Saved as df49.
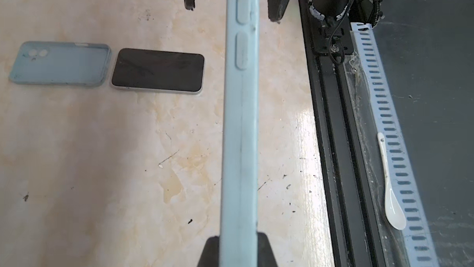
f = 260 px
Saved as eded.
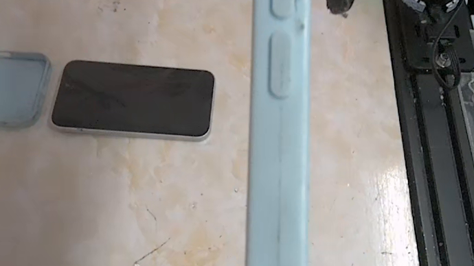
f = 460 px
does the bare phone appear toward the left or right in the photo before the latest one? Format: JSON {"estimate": "left"}
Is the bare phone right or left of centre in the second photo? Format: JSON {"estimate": "left"}
